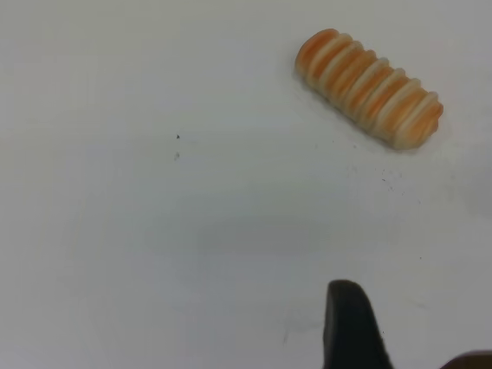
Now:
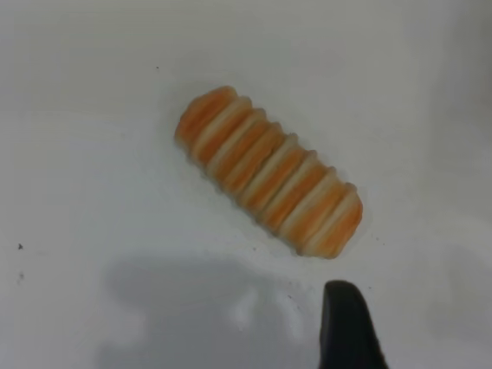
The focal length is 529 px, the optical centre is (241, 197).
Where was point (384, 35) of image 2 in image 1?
[450, 17]
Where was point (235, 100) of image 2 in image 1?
[338, 35]
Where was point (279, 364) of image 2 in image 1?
[379, 222]
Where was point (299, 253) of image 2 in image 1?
[391, 145]
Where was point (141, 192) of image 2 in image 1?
[270, 111]
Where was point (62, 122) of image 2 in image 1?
[216, 71]
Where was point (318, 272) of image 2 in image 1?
[407, 164]
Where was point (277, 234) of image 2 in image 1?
[374, 126]
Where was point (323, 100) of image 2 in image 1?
[405, 56]
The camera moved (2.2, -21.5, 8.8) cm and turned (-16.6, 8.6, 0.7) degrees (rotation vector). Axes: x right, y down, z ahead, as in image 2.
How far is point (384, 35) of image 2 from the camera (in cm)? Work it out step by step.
Same point in image 1: (450, 17)
Lens distortion: small
Corrected for the turn = (450, 17) rotated by (16.6, -8.6, -0.7) degrees = (384, -166)
Shift in y = -166 - 35 = -201 px
Pixels from centre = -166 - 197 = -363 px
Depth = (focal length × move down - pixels from centre × move ahead) / shift = (529 × (-21.5) - (-363) × 8.8) / (-201) = (-11373.5 - (-3194.4)) / (-201) = -8179.1 / (-201) = 40.7 cm
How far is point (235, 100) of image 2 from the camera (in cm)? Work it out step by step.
Same point in image 1: (338, 35)
Lens distortion: small
Corrected for the turn = (338, 35) rotated by (16.6, -8.6, -0.7) degrees = (262, -151)
Shift in y = -151 - 100 = -251 px
Pixels from centre = -151 - 197 = -348 px
Depth = (focal length × move down - pixels from centre × move ahead) / shift = (529 × (-21.5) - (-348) × 8.8) / (-251) = (-11373.5 - (-3062.4)) / (-251) = -8311.1 / (-251) = 33.1 cm
